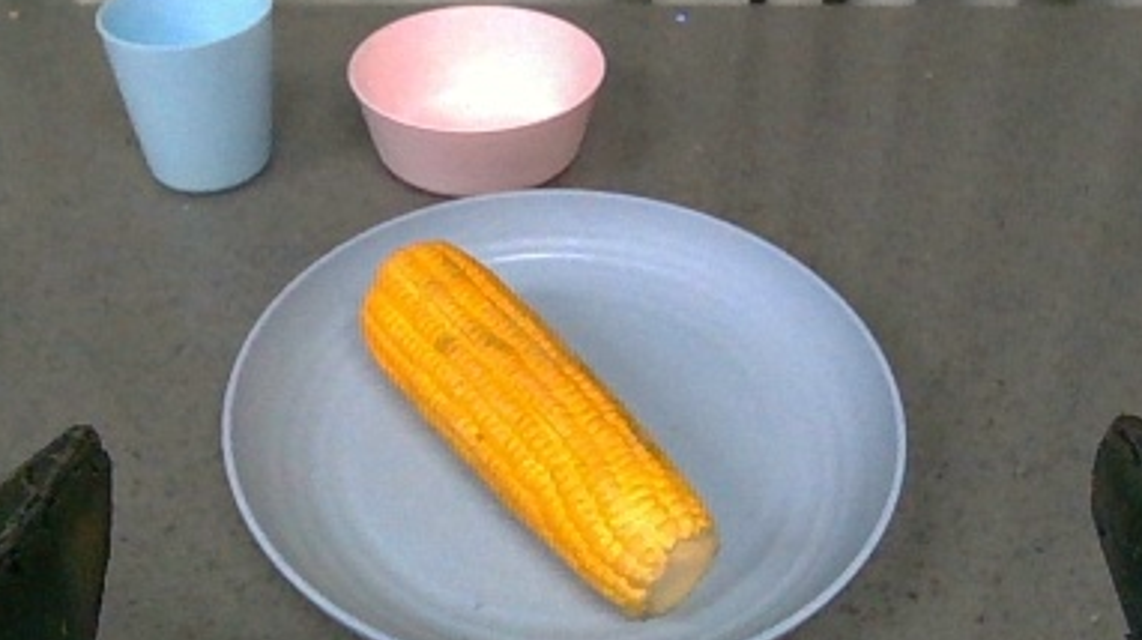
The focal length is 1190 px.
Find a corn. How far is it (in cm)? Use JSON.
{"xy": [455, 339], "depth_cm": 39.2}
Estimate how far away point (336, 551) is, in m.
0.37
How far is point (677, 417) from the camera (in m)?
0.42
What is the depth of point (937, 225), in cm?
52.6
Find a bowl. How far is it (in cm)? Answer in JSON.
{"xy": [476, 97], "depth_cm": 60.1}
